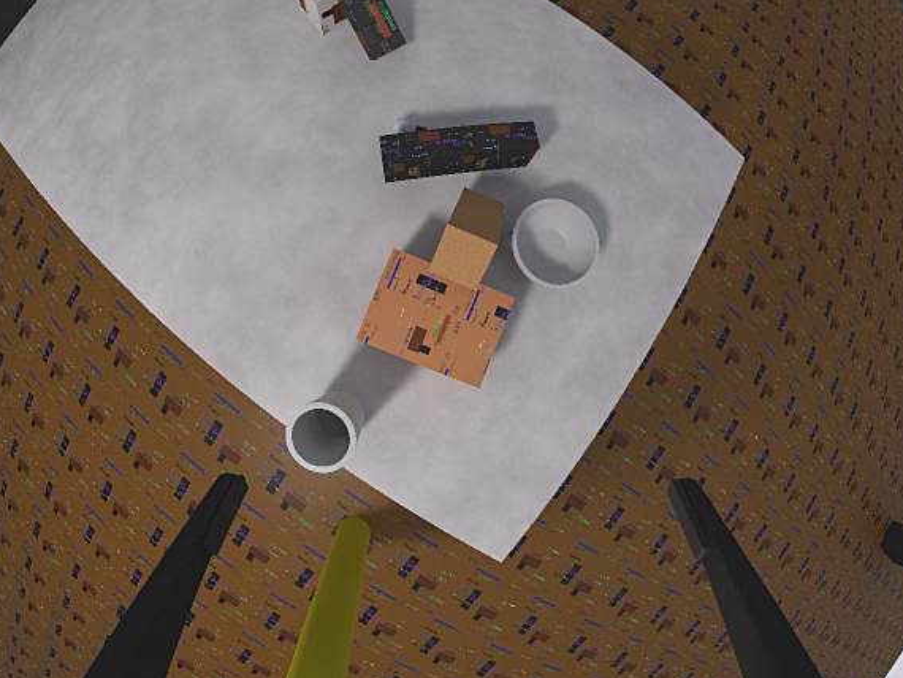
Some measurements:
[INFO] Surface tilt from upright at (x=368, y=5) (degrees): 49
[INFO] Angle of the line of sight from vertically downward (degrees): 6
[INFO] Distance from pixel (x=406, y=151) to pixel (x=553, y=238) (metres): 0.175
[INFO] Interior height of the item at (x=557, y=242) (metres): 0.033
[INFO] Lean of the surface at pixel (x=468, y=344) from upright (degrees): 90
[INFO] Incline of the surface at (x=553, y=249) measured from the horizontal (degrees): 0
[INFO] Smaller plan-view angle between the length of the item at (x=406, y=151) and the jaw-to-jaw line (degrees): 10
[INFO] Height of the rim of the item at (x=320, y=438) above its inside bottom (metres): 0.093
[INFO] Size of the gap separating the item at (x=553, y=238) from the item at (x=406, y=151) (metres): 0.049
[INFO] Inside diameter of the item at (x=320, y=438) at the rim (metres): 0.048
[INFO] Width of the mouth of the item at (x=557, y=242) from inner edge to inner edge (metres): 0.082
